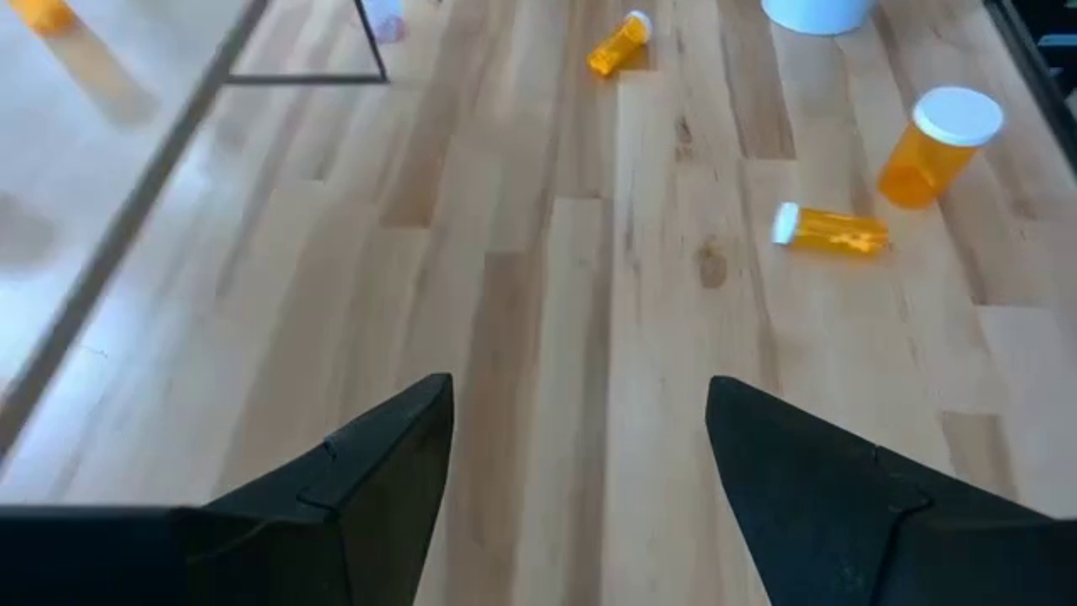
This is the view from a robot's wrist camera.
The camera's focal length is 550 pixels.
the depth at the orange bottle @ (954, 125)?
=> It's about 12.8 inches away.
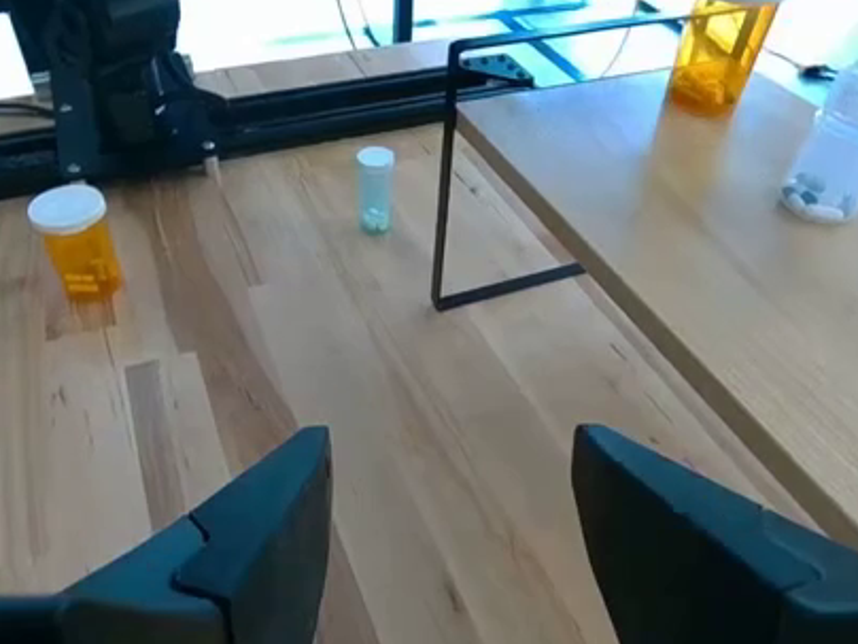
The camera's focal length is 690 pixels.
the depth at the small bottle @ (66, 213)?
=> It's about 16.7 inches away.
